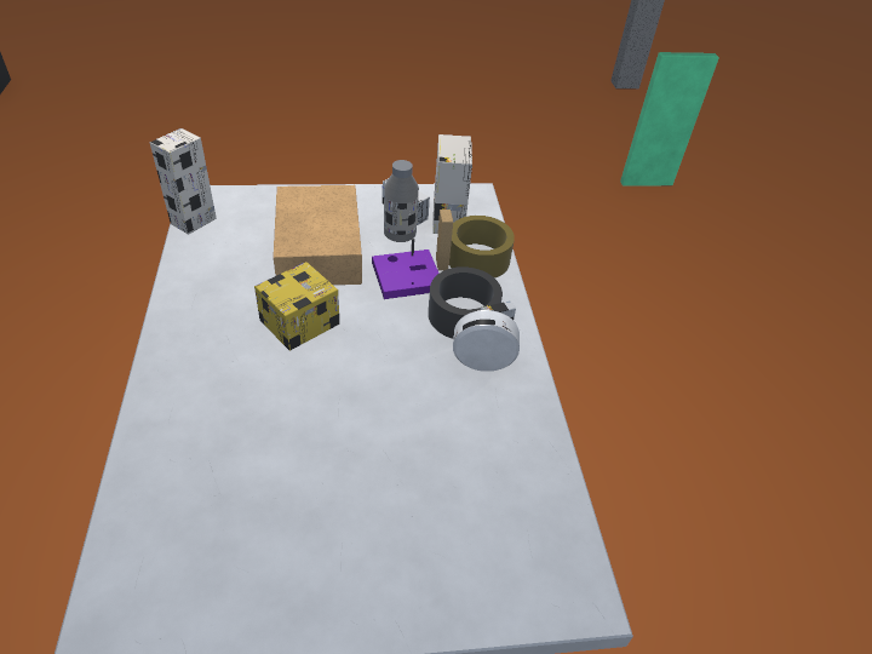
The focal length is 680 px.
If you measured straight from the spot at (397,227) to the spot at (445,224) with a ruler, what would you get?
11 cm.
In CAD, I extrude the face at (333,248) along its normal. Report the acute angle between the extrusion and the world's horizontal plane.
89°.
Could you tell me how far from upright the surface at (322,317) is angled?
0°.
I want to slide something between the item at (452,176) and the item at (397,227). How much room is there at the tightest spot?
3 cm.
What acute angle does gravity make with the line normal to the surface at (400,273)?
0°.
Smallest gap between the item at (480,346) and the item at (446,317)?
2 cm.
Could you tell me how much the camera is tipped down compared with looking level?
45°.
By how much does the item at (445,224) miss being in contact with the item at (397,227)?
6 cm.
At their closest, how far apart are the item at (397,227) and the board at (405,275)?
4 cm.
